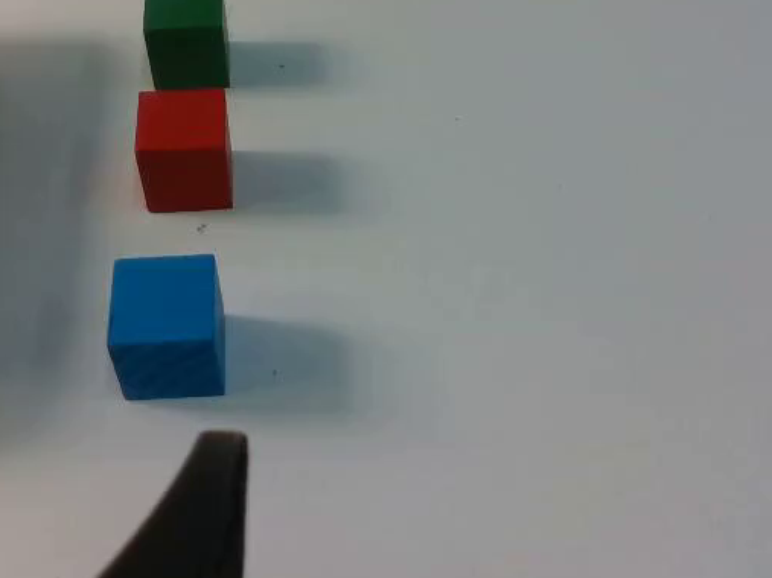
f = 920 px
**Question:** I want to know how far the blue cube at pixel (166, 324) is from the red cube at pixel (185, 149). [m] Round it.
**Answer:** about 0.12 m

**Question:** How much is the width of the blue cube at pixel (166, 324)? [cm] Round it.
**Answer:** about 5 cm

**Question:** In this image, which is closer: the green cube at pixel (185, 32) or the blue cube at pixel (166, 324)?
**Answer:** the blue cube

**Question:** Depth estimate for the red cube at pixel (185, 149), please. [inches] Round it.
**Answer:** about 19 in

